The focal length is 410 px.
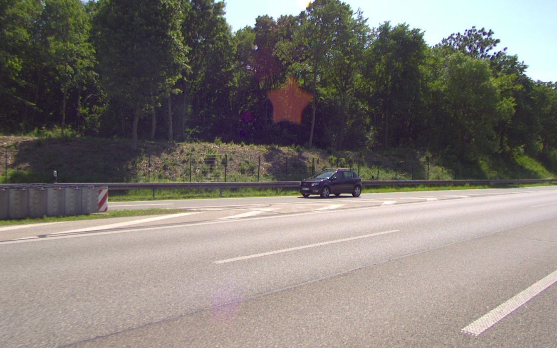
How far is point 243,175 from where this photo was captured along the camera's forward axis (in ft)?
93.4

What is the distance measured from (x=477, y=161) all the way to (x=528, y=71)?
25.3 meters

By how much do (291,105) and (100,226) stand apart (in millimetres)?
45916

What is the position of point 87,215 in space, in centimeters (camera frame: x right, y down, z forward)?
(-572, 121, 1183)

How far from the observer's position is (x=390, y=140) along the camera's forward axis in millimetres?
52197

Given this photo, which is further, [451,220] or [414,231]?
[451,220]

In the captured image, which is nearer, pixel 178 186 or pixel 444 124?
pixel 178 186

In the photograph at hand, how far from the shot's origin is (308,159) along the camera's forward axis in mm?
35614

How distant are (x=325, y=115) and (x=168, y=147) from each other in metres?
28.4

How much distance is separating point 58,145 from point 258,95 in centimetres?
3349

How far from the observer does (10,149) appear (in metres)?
23.9

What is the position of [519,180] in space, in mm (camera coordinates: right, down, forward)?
(25876, 653, 48449)

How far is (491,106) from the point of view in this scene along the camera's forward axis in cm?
4971

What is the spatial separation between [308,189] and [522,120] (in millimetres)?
56132

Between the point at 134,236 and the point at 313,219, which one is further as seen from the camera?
the point at 313,219

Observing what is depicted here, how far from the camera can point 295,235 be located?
9271 mm

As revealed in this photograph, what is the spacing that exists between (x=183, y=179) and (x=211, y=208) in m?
11.2

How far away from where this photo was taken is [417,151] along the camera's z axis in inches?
1945

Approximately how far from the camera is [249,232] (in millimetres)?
9701

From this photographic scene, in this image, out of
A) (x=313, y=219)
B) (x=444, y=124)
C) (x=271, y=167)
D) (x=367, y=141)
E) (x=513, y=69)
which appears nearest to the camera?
(x=313, y=219)

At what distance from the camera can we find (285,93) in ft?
196

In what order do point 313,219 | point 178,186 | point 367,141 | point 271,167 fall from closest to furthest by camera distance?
point 313,219 → point 178,186 → point 271,167 → point 367,141

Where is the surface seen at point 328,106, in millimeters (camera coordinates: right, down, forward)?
(6098, -8199, 53058)
